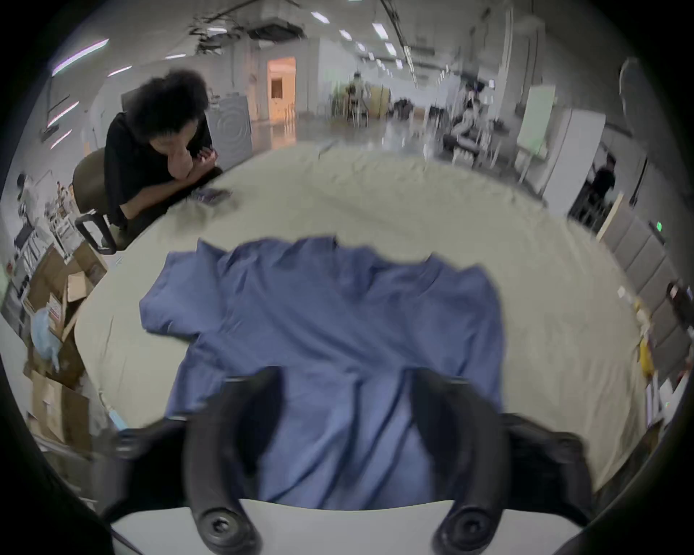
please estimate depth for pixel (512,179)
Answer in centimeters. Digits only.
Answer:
284.2
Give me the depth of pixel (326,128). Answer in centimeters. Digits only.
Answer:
391.5
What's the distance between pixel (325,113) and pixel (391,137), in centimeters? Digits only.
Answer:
286.8
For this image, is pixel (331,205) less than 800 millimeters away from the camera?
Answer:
Yep
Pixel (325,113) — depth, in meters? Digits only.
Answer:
4.959
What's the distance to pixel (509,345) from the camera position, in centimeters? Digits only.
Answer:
22.5
